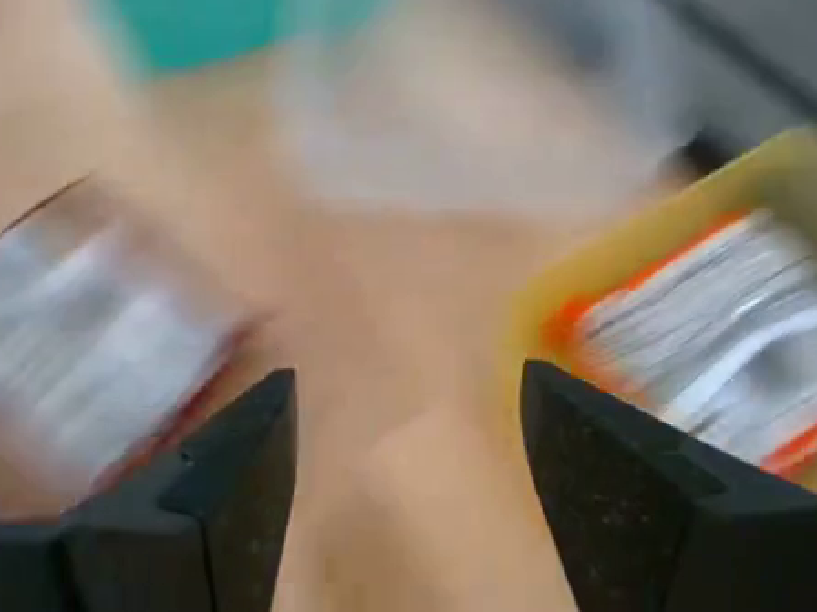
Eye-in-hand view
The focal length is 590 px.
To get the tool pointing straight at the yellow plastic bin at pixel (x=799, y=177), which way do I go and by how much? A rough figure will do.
Right by 195 mm; up by 14 mm.
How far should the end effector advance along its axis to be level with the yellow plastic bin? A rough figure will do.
177 mm.
